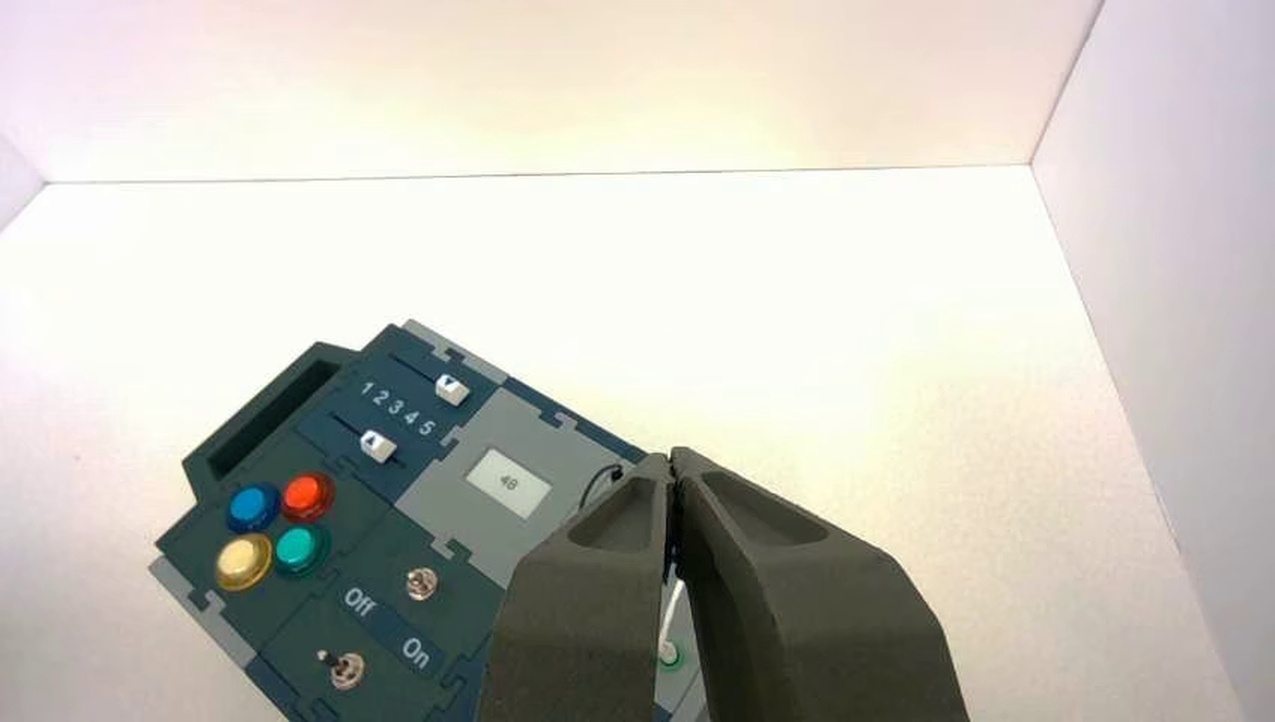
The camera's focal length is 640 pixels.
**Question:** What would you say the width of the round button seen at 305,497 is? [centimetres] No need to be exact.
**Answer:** 3 cm

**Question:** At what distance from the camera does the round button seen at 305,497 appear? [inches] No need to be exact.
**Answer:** 15 in

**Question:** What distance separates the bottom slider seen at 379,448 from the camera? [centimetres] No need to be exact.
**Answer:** 39 cm

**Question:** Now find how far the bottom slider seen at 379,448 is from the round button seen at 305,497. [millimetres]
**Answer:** 50 mm

